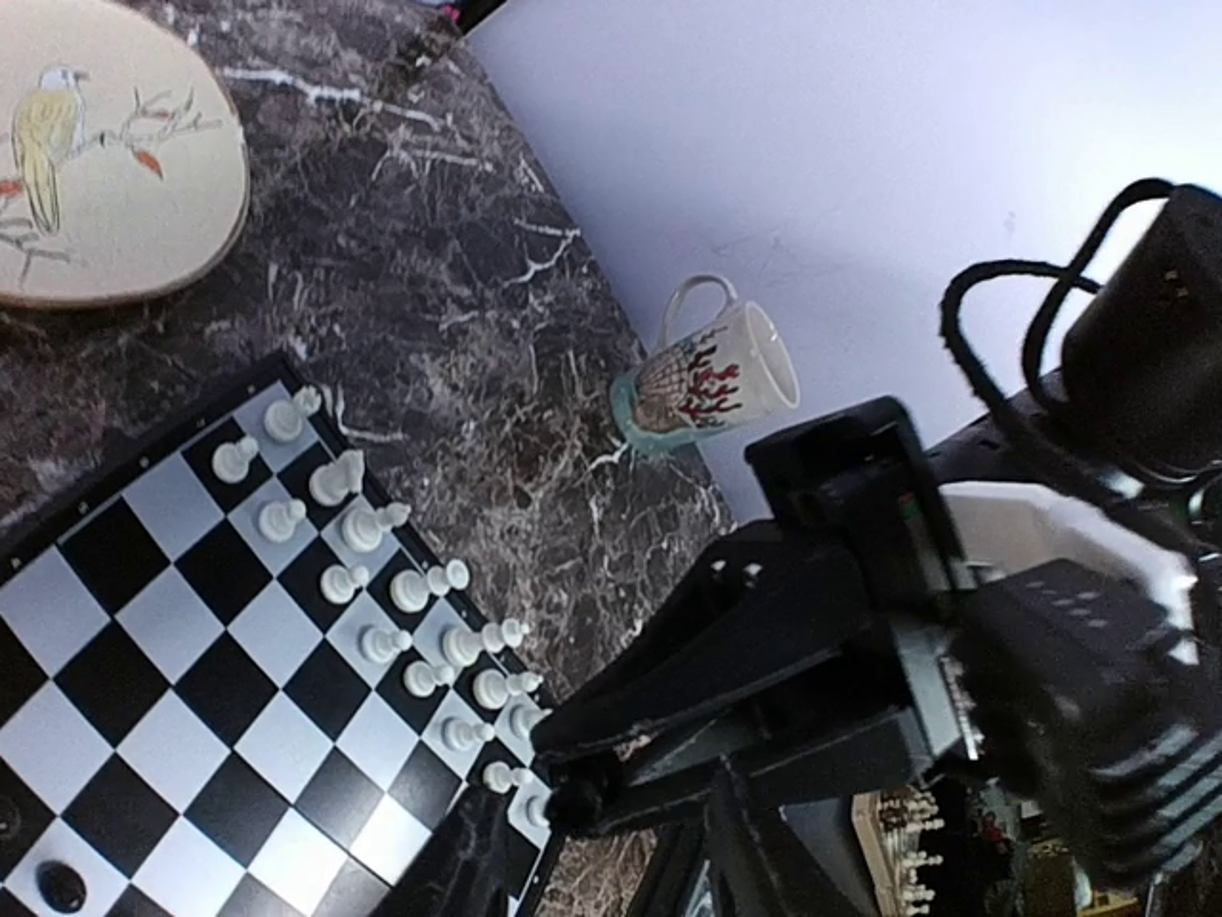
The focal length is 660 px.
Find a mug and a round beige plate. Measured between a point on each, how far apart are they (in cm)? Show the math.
Mug: pixel (707, 383), depth ≈ 49.6 cm
Round beige plate: pixel (125, 170), depth ≈ 23.1 cm
Offset across the image ≈ 31.5 cm
Depth offset = 49.6 - 23.1 = 26.5 cm
Straight-line distance = sqrt(offset across the image^2 + depth offset^2) = sqrt(31.5^2 + 26.5^2) = 41.2 cm
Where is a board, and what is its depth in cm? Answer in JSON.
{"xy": [210, 753], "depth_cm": 18.8}
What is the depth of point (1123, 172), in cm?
45.5
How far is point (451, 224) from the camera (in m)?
0.45
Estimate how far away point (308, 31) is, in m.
0.38
